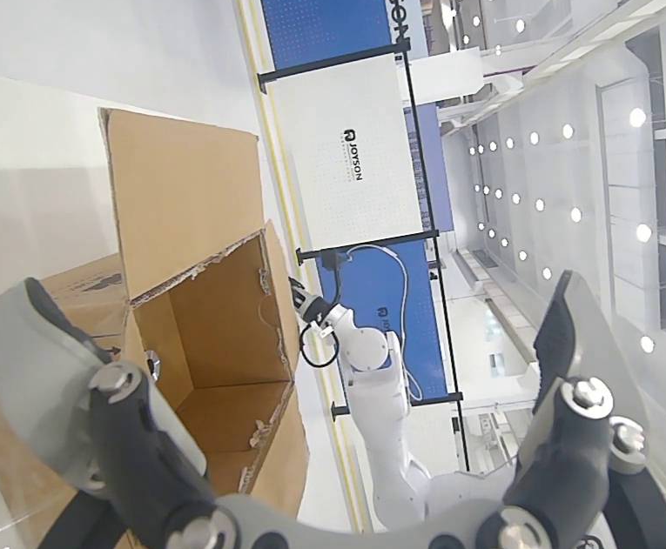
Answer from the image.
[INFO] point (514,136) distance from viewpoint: 687 centimeters
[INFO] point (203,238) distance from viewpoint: 37 centimeters
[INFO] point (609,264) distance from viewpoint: 541 centimeters
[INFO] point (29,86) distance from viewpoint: 40 centimeters
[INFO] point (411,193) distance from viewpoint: 317 centimeters
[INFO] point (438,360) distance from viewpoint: 353 centimeters
